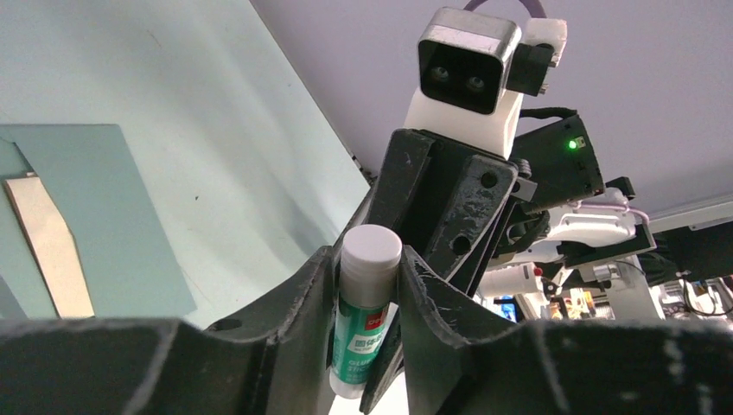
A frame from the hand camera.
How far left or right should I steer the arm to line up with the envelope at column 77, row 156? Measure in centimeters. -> Left 28.6cm.
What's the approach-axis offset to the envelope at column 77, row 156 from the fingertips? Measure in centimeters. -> 19.2cm.
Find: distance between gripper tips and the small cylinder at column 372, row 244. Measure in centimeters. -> 2.6cm.
